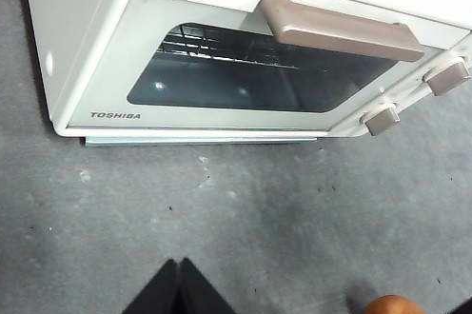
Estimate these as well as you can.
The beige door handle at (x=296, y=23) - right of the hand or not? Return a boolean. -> true
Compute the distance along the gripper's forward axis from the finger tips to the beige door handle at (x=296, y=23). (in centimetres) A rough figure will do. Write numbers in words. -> fifteen centimetres
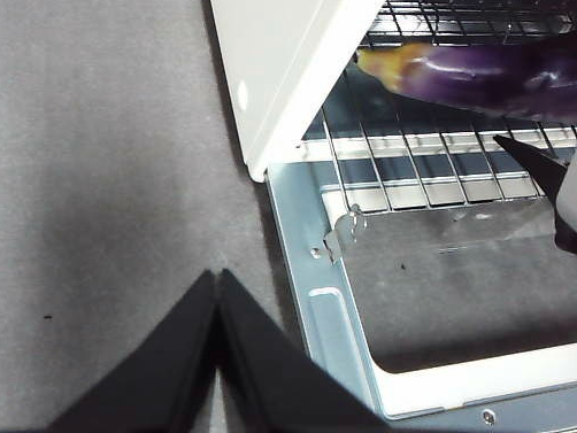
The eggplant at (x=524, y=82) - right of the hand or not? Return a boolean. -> true
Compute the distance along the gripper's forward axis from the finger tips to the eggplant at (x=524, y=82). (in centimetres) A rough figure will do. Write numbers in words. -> sixteen centimetres
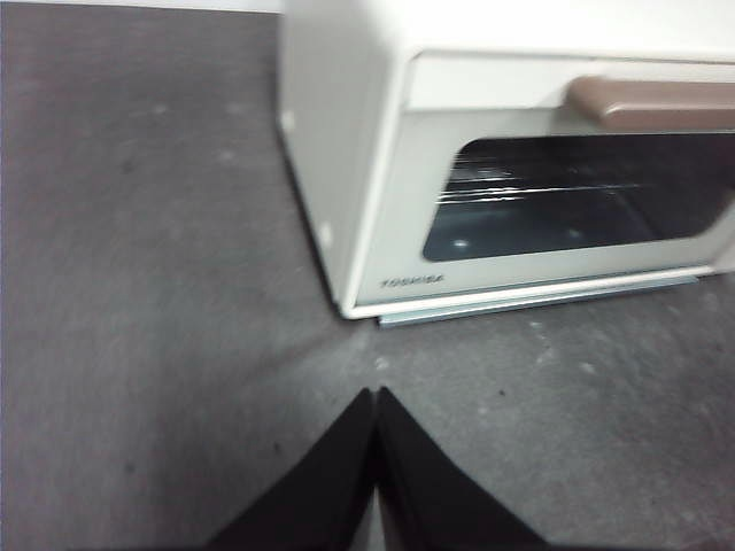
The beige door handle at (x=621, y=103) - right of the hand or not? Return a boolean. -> true
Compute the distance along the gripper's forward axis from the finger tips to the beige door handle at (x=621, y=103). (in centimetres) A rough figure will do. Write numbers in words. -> twelve centimetres
